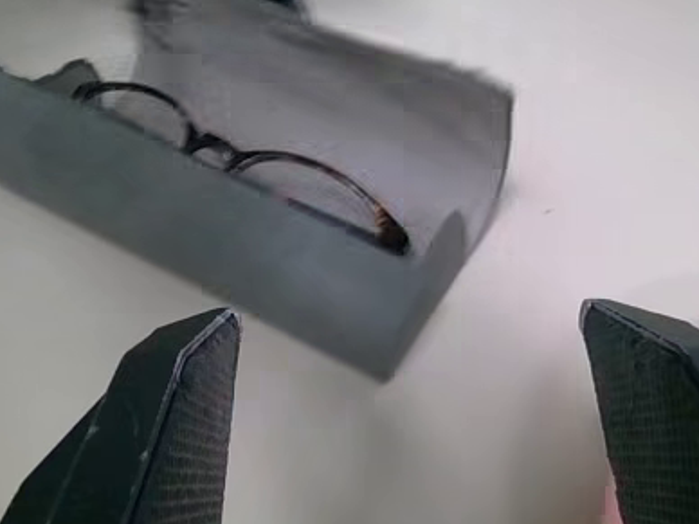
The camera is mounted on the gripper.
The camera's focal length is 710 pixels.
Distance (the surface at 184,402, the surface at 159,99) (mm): 186
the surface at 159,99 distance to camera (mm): 240
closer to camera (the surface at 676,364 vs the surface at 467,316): surface at 676,364
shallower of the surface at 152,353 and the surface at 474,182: surface at 152,353
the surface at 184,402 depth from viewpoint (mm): 74
